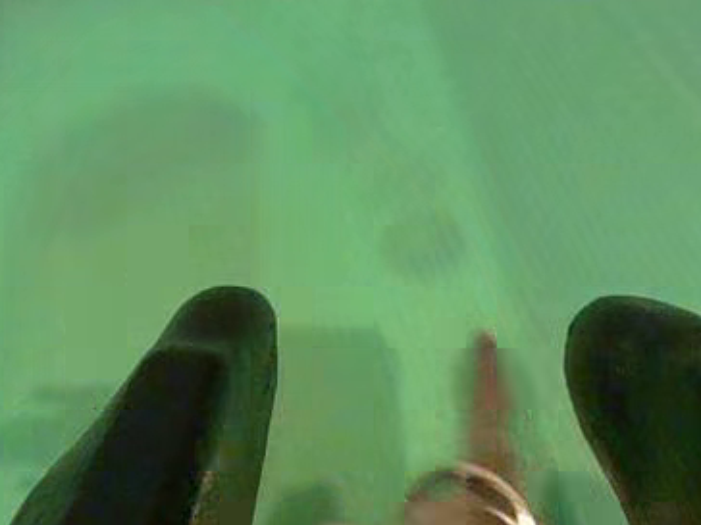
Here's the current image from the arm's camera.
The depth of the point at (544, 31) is 21.1 centimeters.
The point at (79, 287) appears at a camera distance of 18.3 centimeters.
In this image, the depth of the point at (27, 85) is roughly 22.3 centimeters.
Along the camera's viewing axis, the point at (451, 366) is 16.1 centimeters out.
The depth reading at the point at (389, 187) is 18.8 centimeters.
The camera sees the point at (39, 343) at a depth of 17.6 centimeters.
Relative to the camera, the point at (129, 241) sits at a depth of 18.9 centimeters.
